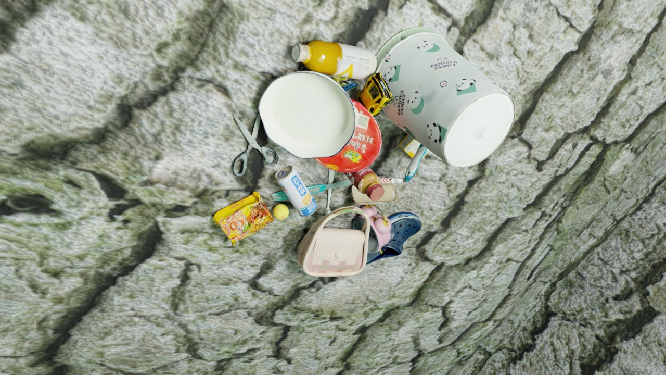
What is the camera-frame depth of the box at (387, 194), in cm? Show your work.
Opposite edges: (351, 186), (403, 182)
Real span across the line of sight ~ 14.4 cm
Span in pixels = sqrt((403 - 351)**2 + (186 - 182)**2) = 52 px
Focal length ~ 480 px
Depth = focal length * real span / span in pixels = 480 * 14.4 / 52 = 132.9 cm
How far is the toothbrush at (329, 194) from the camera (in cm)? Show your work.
Opposite edges: (332, 169), (327, 214)
Real span across the line of sight ~ 12.0 cm
Span in pixels = sqrt((332 - 327)**2 + (214 - 169)**2) = 45 px
Depth = focal length * real span / span in pixels = 480 * 12.0 / 45 = 128.0 cm
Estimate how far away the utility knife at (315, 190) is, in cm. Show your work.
Opposite edges: (271, 197), (350, 184)
Real span across the line of sight ~ 20.8 cm
Span in pixels = sqrt((350 - 271)**2 + (197 - 184)**2) = 80 px
Depth = focal length * real span / span in pixels = 480 * 20.8 / 80 = 124.8 cm
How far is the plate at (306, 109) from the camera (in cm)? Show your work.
Opposite edges: (259, 114), (355, 114)
Real span across the line of sight ~ 20.4 cm
Span in pixels = 355 - 259 = 96 px
Depth = focal length * real span / span in pixels = 480 * 20.4 / 96 = 102.0 cm
